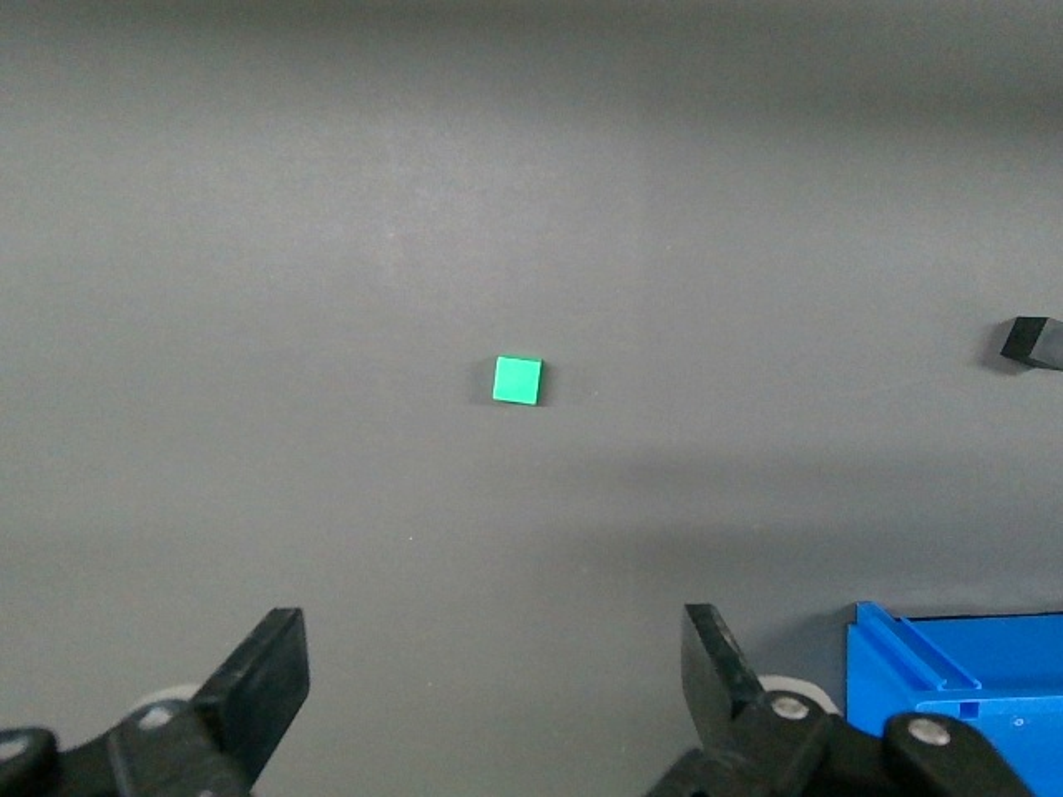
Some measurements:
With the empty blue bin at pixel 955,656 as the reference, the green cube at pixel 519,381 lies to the left in the picture.
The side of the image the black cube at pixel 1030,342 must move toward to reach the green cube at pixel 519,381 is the left.
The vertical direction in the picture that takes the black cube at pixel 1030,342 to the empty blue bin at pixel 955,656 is down.
